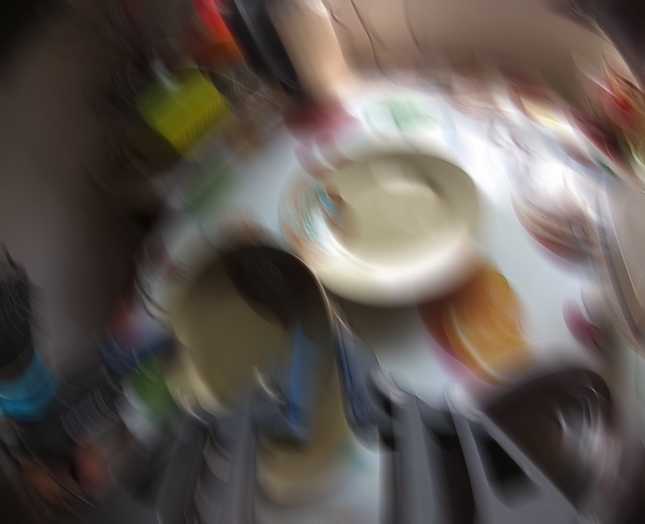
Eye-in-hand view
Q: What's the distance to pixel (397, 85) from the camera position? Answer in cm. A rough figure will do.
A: 29 cm.
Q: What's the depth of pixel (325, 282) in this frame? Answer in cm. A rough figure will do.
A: That's 15 cm.
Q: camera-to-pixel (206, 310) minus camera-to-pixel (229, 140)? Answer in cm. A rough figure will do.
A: That's about -24 cm.
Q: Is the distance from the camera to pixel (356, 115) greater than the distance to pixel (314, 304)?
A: yes
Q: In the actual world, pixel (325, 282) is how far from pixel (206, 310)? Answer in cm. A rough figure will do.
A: They're about 9 cm apart.
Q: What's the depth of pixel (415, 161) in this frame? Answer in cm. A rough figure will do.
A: It's roughly 18 cm from the lens.
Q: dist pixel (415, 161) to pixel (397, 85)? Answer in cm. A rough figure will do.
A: Estimated: 23 cm.
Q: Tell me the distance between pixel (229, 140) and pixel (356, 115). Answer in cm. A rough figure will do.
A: It's about 26 cm.
